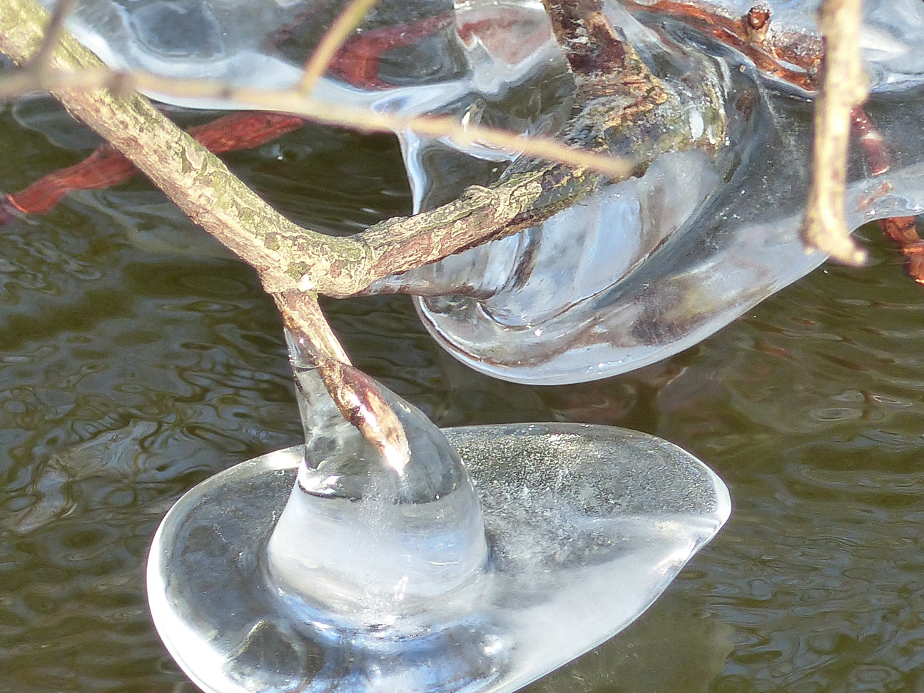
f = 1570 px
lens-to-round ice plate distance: 33.9 cm
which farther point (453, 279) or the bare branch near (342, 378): Point (453, 279)
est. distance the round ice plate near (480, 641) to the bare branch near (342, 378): 6.5 cm
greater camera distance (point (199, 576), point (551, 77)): Point (551, 77)
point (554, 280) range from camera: 40.1 cm
